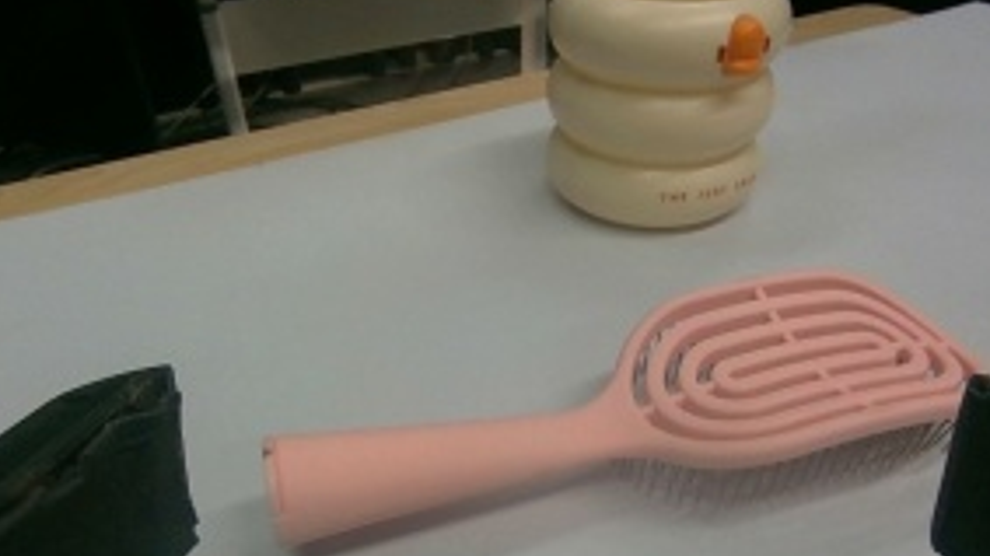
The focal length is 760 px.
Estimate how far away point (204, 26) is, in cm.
153.2
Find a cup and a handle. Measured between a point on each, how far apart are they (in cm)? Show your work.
Cup: at (673, 26), depth ≈ 29.4 cm
Handle: at (351, 480), depth ≈ 20.0 cm
Offset in the image plane ≈ 19.5 cm
Depth offset = 29.4 − 20.0 = 9.4 cm
Total distance = √(offset in the image plane² + depth offset²) = √(19.5² + 9.4²) = 21.6 cm
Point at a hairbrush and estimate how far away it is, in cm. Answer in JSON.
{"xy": [785, 365], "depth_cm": 23.3}
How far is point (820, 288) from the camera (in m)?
0.259
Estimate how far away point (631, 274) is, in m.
0.327
